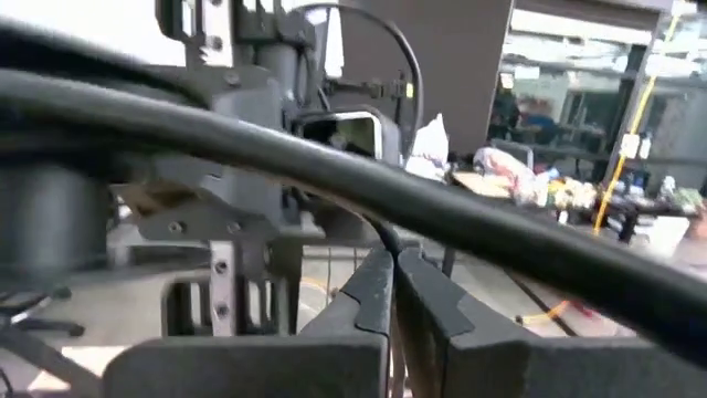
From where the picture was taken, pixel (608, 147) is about 380.8 cm away.
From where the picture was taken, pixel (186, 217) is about 14.6 cm away.
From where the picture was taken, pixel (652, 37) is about 343.7 cm away.
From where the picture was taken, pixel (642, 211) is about 224.0 cm away.
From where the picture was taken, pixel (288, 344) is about 3.5 cm away.
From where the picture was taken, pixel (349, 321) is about 6.3 cm away.
